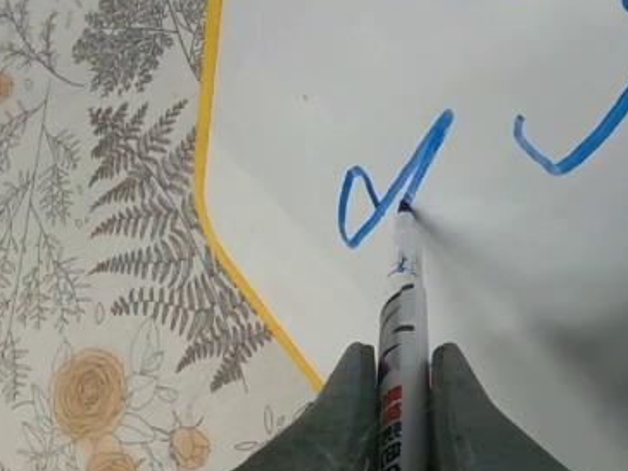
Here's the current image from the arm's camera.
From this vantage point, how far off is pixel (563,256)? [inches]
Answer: 6 inches
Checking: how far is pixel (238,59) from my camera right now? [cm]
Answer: 23 centimeters
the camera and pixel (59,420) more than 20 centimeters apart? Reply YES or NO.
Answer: YES
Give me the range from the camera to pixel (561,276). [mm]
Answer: 153 millimeters
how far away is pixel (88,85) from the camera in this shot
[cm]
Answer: 39 centimeters
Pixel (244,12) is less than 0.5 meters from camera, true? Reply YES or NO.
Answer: YES
